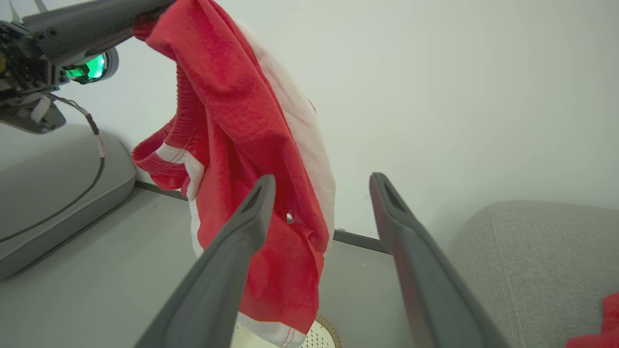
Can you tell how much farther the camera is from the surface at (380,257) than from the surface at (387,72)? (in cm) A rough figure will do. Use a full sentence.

Taking the surface at (387,72) as the reference, the surface at (380,257) is farther away by 25 cm.

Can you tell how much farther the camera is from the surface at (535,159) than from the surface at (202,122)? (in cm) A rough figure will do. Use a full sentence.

Taking the surface at (202,122) as the reference, the surface at (535,159) is farther away by 26 cm.

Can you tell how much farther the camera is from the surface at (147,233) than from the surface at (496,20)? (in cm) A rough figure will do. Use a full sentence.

Taking the surface at (496,20) as the reference, the surface at (147,233) is farther away by 55 cm.

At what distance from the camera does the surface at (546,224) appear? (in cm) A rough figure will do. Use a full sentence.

The surface at (546,224) has a depth from the camera of 30 cm.

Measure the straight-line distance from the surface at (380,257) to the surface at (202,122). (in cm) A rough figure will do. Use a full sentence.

A string stretched from the surface at (380,257) to the surface at (202,122) would measure 68 cm.

